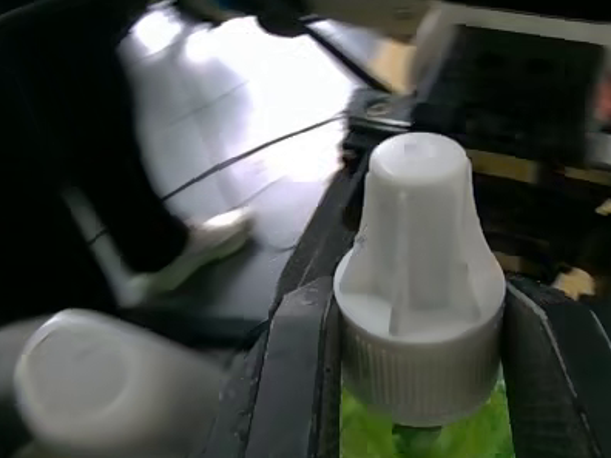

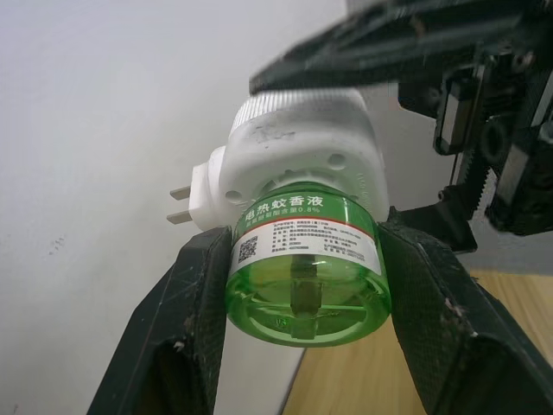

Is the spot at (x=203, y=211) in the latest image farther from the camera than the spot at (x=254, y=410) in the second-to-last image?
Yes.
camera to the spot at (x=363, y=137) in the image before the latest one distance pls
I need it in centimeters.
14.6 cm.
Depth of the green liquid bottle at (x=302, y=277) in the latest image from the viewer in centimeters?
7.1 cm.
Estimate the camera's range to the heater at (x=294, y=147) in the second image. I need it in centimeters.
8.7 cm.
